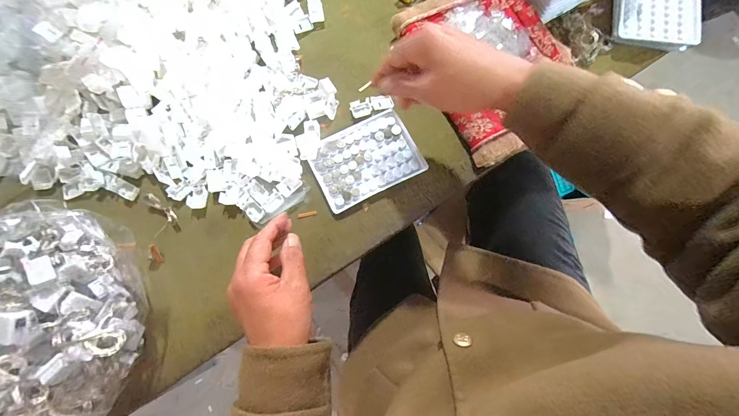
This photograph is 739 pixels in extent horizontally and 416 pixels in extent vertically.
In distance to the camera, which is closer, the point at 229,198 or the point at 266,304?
the point at 266,304

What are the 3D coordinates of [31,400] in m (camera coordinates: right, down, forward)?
(-0.275, 0.157, 0.268)

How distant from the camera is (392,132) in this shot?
0.416 meters

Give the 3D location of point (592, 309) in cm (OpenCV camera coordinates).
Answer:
(28.6, 13.0, 42.2)

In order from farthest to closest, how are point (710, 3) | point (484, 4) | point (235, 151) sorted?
point (710, 3), point (484, 4), point (235, 151)

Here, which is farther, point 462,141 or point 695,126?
point 462,141

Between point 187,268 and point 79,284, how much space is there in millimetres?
95

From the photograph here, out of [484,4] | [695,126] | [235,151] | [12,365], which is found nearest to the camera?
[695,126]

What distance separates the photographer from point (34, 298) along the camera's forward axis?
294 mm

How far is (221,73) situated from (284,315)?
313 millimetres

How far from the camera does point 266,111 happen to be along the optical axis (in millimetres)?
411

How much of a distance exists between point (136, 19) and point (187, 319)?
35.7 centimetres

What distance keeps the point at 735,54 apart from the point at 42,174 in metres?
1.988

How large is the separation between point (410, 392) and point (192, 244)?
29.1 centimetres

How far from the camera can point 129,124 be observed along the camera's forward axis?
0.387 meters

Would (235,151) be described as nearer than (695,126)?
No

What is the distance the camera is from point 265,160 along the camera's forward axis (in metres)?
0.400

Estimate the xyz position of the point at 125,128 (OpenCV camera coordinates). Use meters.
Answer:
(-0.290, -0.094, 0.391)

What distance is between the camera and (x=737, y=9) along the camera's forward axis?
48.57 inches

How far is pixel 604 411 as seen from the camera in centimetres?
17.3

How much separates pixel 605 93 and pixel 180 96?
1.424ft

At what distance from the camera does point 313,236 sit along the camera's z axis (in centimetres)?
39.3

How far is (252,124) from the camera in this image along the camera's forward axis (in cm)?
40.7
